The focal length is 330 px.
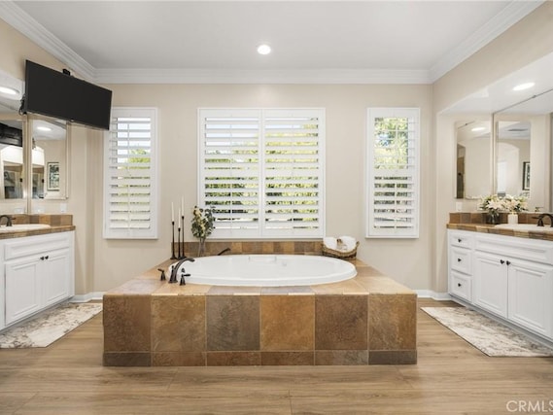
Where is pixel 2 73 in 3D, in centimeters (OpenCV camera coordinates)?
(-231, -113, 277)

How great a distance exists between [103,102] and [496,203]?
14.6 feet

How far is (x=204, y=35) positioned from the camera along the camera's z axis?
3079 mm

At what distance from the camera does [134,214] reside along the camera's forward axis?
3.86m

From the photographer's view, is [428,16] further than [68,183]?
No

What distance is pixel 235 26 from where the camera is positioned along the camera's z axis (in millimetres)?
2933

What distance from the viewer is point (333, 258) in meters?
3.58

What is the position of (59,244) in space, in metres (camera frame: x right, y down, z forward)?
(-2.31, 0.39, 3.51)

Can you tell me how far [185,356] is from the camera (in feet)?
7.51

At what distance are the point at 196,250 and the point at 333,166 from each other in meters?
1.90

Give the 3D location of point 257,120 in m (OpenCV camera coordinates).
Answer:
(-0.23, -1.03, 3.87)

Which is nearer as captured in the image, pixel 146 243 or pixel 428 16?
pixel 428 16

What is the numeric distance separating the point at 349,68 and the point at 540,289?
2861mm

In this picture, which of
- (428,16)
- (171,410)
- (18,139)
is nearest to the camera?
(171,410)

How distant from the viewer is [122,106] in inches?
153

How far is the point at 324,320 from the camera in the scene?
2.29m

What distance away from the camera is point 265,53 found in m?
3.41

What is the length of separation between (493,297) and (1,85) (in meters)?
4.93

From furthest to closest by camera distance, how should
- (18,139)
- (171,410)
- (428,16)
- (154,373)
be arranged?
(18,139)
(428,16)
(154,373)
(171,410)

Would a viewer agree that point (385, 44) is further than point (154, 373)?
Yes

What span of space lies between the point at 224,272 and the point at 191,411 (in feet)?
5.66

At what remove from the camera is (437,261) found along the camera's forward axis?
3880 millimetres

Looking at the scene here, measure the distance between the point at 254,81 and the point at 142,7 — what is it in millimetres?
1463
